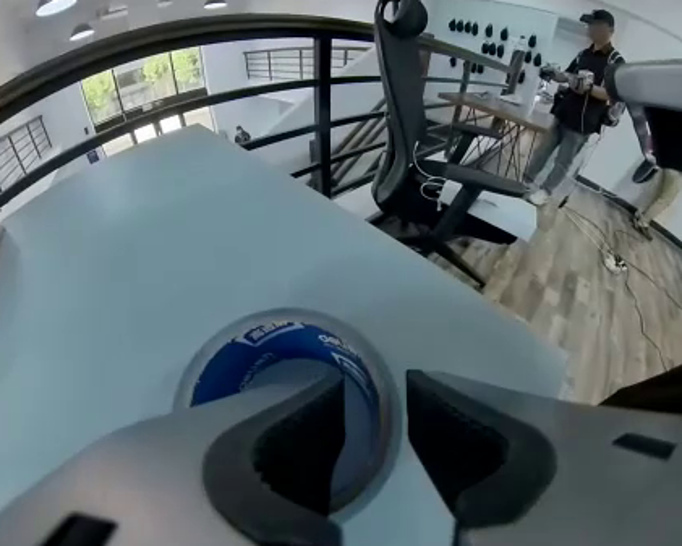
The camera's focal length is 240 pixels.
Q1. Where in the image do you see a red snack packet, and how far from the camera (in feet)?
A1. not in view

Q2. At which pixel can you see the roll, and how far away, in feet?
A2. (277,344), 0.4 ft

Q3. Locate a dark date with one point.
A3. not in view

